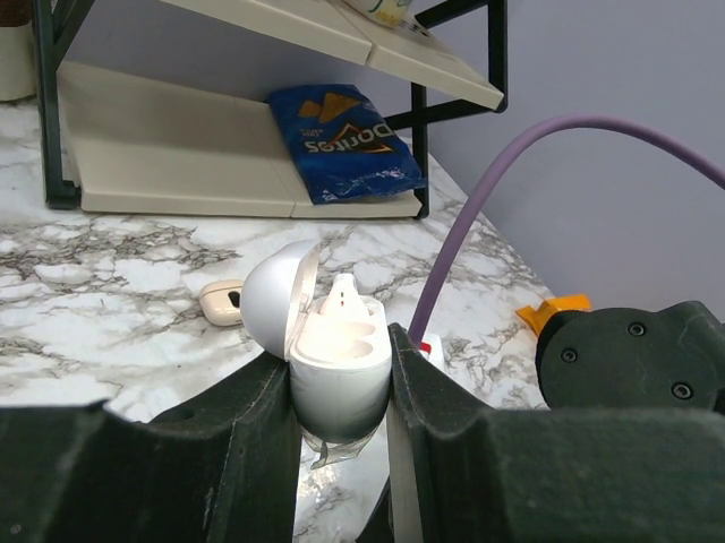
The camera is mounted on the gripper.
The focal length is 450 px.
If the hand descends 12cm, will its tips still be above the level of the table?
yep
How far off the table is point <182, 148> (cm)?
about 2.5cm
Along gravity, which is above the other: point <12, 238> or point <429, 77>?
point <429, 77>
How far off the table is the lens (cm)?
about 33.8cm
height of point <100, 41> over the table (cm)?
about 5.7cm
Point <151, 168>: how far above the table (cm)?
about 2.6cm
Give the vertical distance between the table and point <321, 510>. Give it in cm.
about 0.0cm
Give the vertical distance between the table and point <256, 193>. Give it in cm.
about 2.5cm
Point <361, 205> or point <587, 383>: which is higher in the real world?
point <587, 383>
